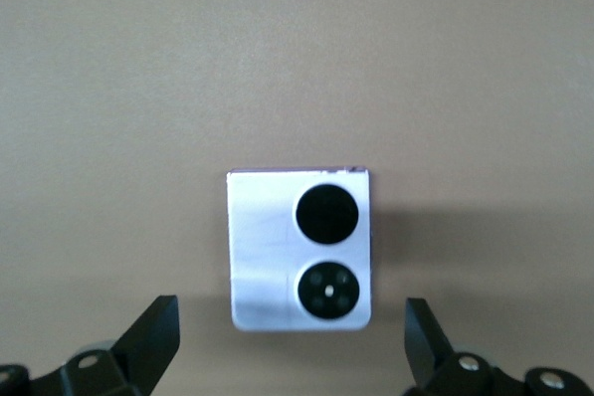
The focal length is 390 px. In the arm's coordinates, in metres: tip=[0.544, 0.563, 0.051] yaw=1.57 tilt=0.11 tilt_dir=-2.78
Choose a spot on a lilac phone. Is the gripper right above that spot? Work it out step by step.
Lilac phone: at (299, 249)
Spot straight below the gripper: (301, 283)
Error right in the picture ≈ 0.000 m
Error up in the picture ≈ 0.017 m
Picture right, in the arm's axes = (cos(yaw), sin(yaw)) = (cos(1.57), sin(1.57)) = (0.001, 1.000)
Picture up, in the arm's axes = (-sin(yaw), cos(yaw)) = (-1.000, 0.001)
Move = error right × picture right + error up × picture up = 0.000 × (0.001, 1.000) + 0.017 × (-1.000, 0.001) = (-0.017, 0.000) m
Target = tip + move = (0.544, 0.563) + (-0.017, 0.000) = (0.527, 0.563) m
Distance to move = √((-0.017)² + 0.000²) = 0.017 m
Lined up (within 0.02 m)? 0.017 < 0.02, so yes
